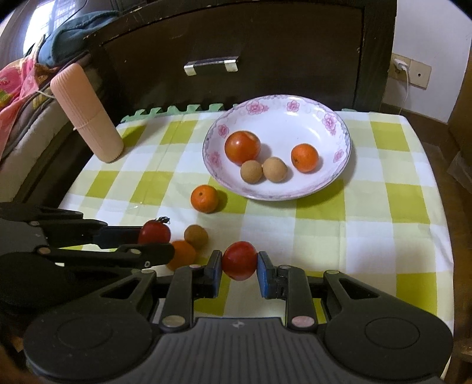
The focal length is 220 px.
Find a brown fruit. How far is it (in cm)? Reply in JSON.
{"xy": [195, 235], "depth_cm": 22.5}
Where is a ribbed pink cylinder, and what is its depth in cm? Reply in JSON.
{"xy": [74, 94], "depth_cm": 22.7}
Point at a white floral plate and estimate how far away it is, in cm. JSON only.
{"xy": [284, 122], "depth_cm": 30.2}
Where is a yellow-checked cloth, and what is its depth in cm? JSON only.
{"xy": [377, 226], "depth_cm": 20.5}
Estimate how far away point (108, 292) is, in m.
0.07
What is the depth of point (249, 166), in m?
0.25
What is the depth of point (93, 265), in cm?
10.0
